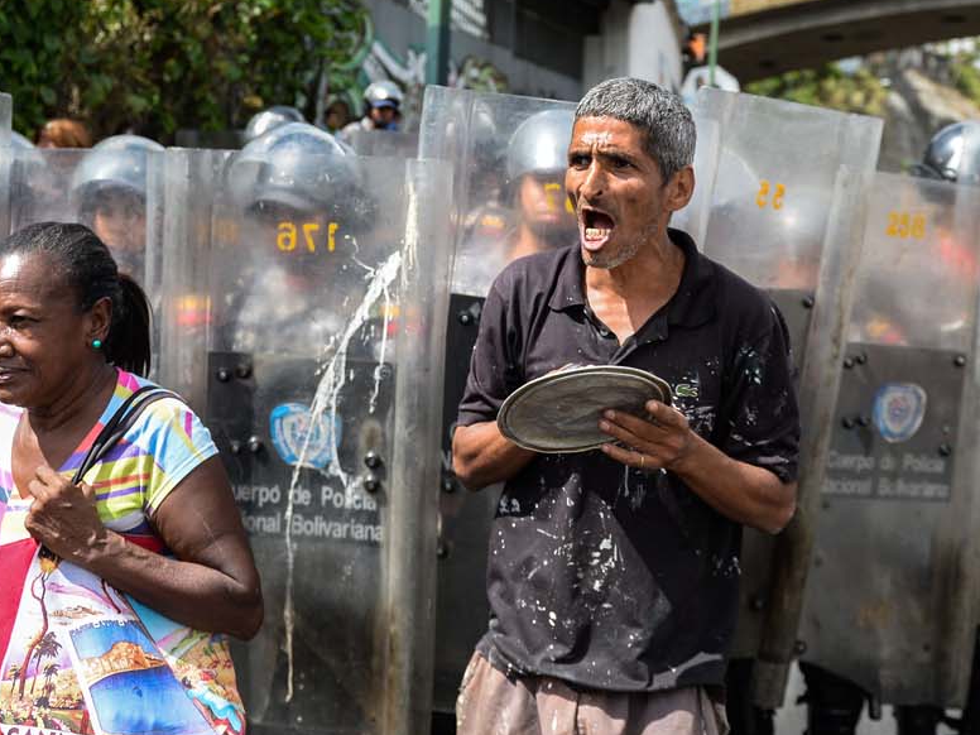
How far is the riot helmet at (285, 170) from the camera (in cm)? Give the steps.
Opposite edges: (228, 171), (358, 171)
Real size ≈ 29.8 cm
Apparent size = 358 − 228 = 130 px
Focal length ≈ 1280 px
Depth = focal length × real size / apparent size = 1280 × 29.8 / 130 = 293.4 cm
